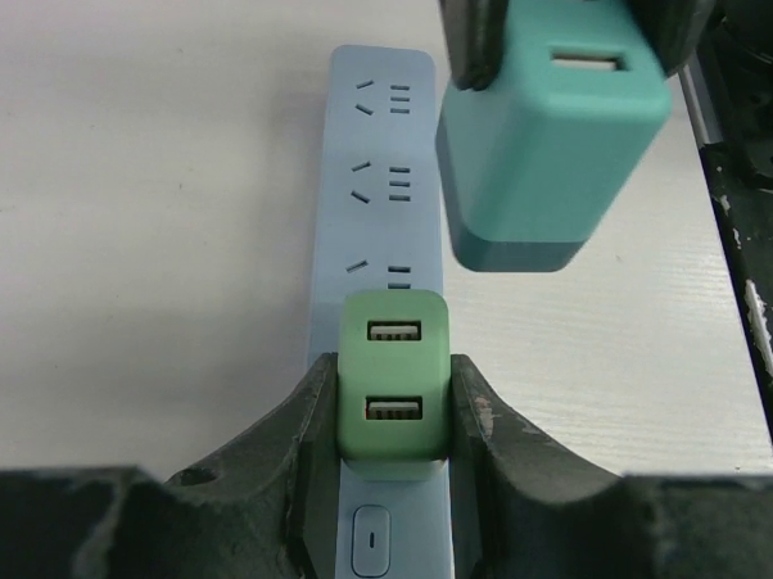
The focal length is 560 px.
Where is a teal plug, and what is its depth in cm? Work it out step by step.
Pixel: (545, 139)
Endpoints: (483, 91), (625, 181)
Size in the image = √((625 - 483)² + (181 - 91)²) = 168 px
True size ≈ 2.7 cm
Distance = focal length × true size / size in the image = 560 × 2.7 / 168 = 9.0 cm
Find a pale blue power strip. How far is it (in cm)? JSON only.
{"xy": [378, 213], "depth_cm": 19.7}
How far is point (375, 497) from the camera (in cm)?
15.4
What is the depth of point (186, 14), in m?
0.265
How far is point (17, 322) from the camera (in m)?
0.191
